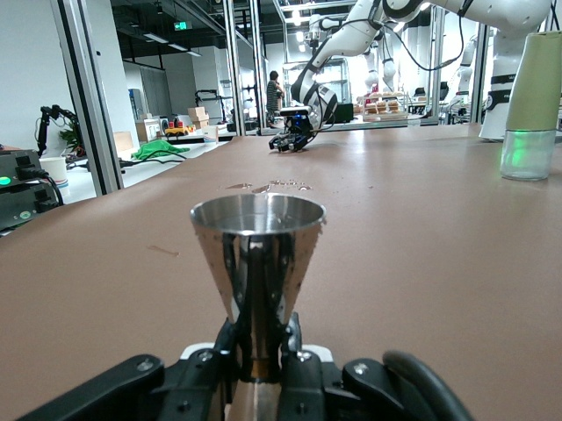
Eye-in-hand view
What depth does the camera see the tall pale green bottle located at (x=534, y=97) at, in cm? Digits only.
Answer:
54.4
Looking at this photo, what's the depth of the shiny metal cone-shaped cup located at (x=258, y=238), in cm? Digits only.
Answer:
10.2
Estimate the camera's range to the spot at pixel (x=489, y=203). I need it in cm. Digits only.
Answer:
47.7
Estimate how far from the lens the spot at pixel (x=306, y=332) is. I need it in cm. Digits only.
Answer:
23.9
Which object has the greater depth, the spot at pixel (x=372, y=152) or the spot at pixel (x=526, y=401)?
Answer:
spot at pixel (x=372, y=152)
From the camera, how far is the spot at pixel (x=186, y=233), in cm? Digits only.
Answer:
45.0
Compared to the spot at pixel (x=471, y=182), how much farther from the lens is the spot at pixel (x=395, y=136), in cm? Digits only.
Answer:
75.0
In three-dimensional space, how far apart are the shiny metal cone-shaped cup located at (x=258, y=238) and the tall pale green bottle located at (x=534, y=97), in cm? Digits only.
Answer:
63.5
